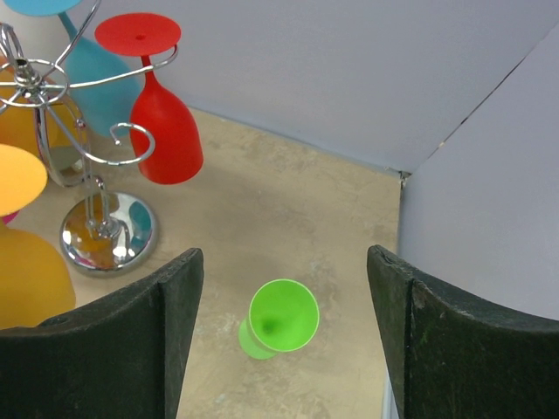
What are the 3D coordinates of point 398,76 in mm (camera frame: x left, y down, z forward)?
(-196, -238, 588)

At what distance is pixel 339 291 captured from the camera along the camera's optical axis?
605 mm

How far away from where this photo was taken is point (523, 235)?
0.419 meters

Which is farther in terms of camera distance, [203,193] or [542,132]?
[203,193]

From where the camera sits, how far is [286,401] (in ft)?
1.668

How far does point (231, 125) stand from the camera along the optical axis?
2.373 feet

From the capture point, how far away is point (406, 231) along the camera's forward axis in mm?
720

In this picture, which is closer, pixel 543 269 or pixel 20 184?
pixel 20 184

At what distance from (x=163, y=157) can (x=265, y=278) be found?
0.283 meters

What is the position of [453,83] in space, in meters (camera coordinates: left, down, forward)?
(-0.286, -0.222, 0.576)

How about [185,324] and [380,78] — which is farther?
[380,78]

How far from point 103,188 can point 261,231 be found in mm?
266

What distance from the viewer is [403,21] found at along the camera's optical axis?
20.00 inches

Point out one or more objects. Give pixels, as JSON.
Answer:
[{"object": "green wine glass", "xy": [280, 317]}]

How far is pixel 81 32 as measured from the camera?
31.2cm

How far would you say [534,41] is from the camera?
496mm

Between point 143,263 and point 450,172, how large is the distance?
56.2 cm

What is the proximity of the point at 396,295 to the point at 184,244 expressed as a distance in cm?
51.8
